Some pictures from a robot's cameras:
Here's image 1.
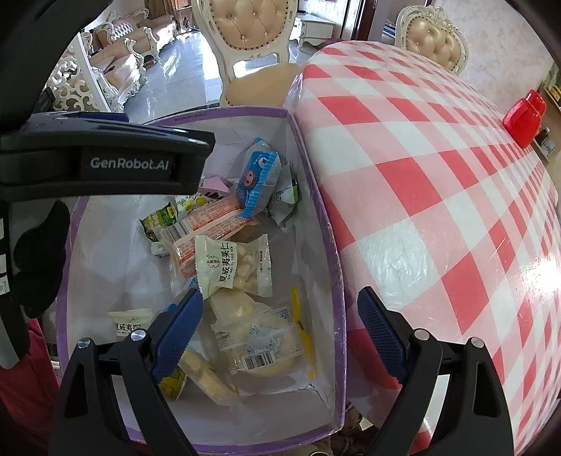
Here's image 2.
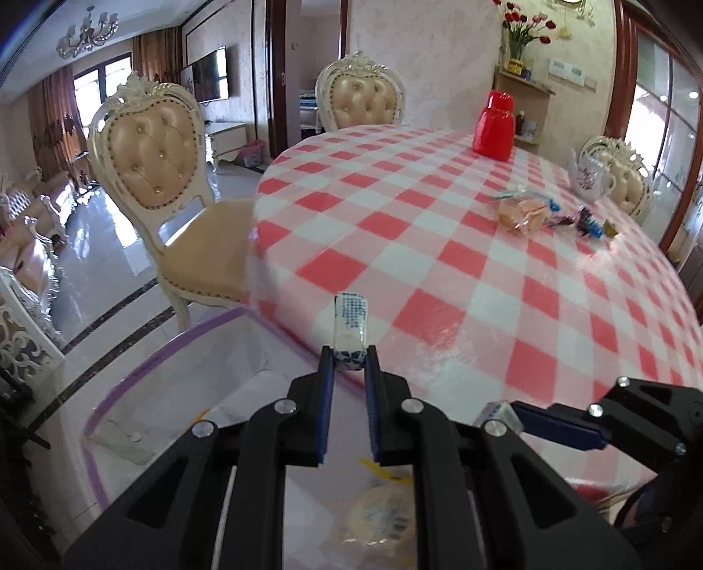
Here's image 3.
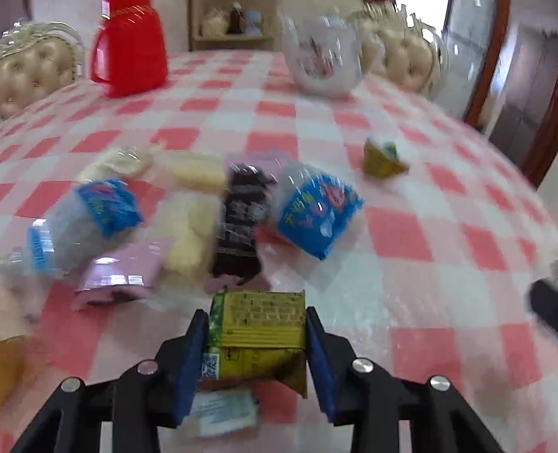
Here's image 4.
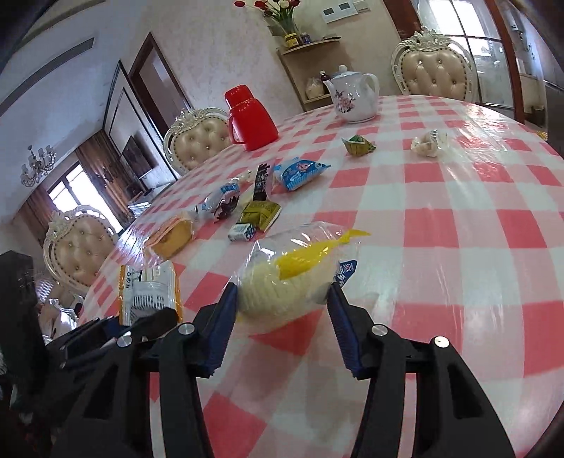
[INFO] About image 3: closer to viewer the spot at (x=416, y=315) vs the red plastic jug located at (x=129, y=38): spot at (x=416, y=315)
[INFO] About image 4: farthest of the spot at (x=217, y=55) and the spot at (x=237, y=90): spot at (x=217, y=55)
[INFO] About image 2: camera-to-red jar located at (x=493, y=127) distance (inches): 25.4
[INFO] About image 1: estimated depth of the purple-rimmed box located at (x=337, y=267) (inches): 5.6
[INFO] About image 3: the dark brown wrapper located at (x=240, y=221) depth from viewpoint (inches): 5.4
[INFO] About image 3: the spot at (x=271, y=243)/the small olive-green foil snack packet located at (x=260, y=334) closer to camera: small olive-green foil snack packet located at (x=260, y=334)
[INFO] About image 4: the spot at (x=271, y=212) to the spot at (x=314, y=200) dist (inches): 2.4
